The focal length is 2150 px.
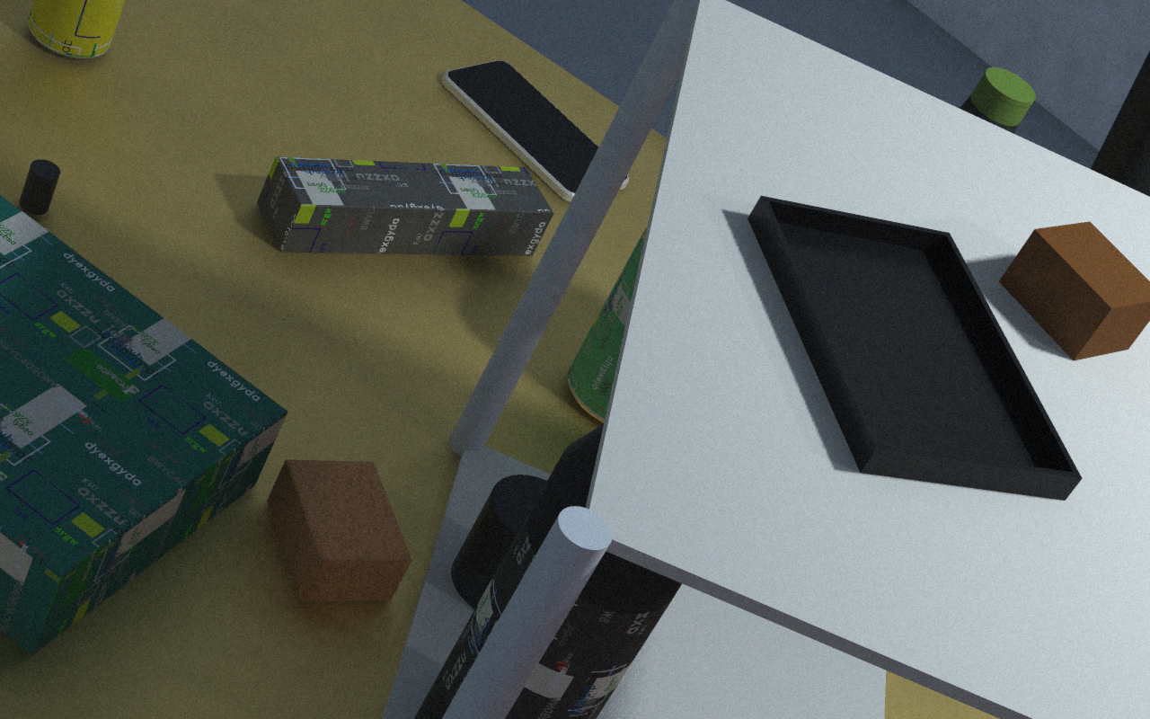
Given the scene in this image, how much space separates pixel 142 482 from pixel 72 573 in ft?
0.226

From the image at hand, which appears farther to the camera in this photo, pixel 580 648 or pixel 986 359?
pixel 580 648

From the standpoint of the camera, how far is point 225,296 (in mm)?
1251

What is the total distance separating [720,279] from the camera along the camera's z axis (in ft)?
2.841

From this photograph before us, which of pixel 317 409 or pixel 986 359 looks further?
pixel 317 409

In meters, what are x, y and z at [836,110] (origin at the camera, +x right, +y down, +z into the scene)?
(0.123, -0.117, 1.014)

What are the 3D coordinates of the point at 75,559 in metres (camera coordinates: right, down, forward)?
(-0.227, 0.091, 0.979)

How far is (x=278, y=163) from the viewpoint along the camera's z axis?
1303 mm

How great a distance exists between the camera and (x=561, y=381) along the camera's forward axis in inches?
51.97

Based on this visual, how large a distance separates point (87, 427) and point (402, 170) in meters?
0.364

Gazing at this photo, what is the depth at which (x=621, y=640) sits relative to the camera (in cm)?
96.5

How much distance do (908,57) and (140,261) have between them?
9.742 ft

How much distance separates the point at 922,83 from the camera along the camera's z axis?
3975mm

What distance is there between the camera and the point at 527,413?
1283 mm

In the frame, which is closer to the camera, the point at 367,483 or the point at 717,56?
the point at 717,56

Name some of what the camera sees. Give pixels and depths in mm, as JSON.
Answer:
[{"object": "block", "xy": [1080, 289], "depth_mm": 924}, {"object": "tray", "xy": [910, 352], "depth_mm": 877}]

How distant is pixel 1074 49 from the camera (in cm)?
403.8

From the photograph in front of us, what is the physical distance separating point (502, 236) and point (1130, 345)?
520 mm
